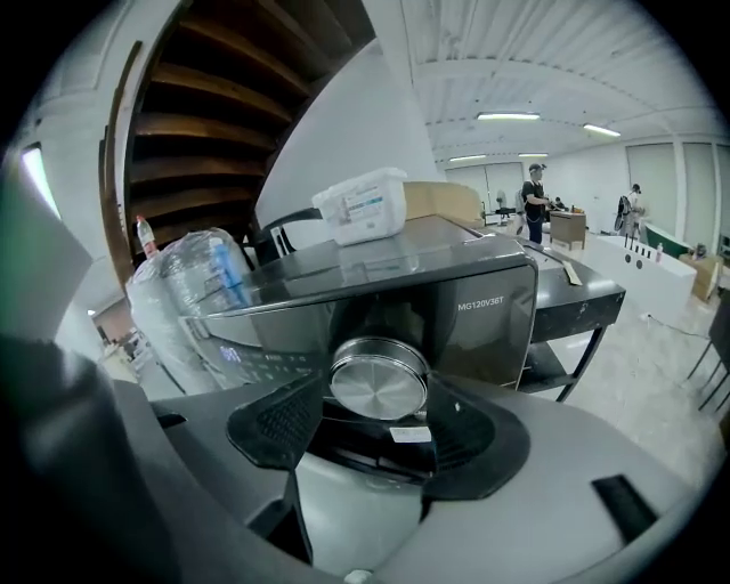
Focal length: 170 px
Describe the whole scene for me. A fisheye view shows a dark, glossy appliance with a round silver knob just beyond a gripper's black fingers, and a white plastic tub sits on top of the appliance. A wooden staircase rises on the left beside a bundle wrapped in clear plastic. On the right is a bright white room with ceiling lights, tables and a few people in the background.
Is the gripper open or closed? The gripper is open, with a gap between its two black fingers.
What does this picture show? It shows a gripper in front of a black appliance with a silver knob, in a bright room with a wooden staircase and people in the background.
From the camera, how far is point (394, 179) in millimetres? 217
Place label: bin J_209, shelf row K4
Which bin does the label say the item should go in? The label says it should go in bin J_209.
